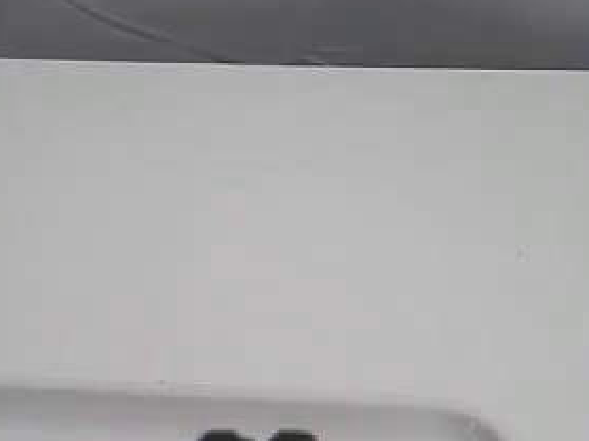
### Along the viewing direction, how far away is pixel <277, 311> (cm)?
46.3 centimeters

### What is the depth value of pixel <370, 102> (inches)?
26.2 inches

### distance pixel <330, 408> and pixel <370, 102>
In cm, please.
30.5 centimeters

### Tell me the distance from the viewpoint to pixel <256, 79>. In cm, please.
69.3 centimeters

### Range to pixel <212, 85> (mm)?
680 millimeters

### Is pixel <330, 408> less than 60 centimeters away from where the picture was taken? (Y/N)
Y

